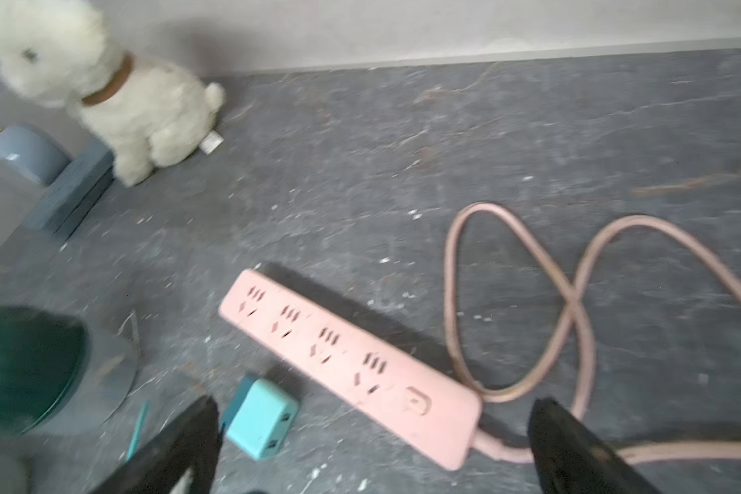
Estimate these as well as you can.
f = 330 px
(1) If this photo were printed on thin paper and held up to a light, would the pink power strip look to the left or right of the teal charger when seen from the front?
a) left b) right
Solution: b) right
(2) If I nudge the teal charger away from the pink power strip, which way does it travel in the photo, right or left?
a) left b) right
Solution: a) left
